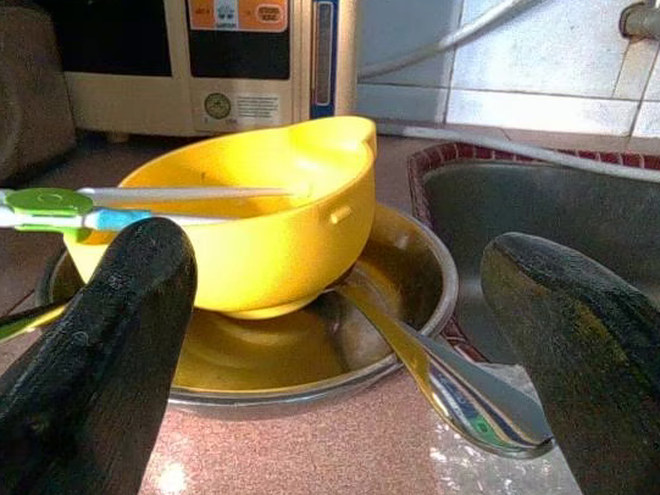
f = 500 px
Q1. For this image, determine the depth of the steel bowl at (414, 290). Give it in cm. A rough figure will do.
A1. Approximately 21 cm

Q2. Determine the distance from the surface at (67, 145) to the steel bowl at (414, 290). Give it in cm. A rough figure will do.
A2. Approximately 28 cm

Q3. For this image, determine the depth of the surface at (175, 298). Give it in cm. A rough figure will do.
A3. Approximately 9 cm

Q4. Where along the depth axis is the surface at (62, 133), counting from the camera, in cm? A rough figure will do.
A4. Approximately 34 cm

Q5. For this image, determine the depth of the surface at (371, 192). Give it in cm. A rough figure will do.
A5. Approximately 19 cm

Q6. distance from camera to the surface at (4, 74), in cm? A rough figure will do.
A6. Approximately 28 cm

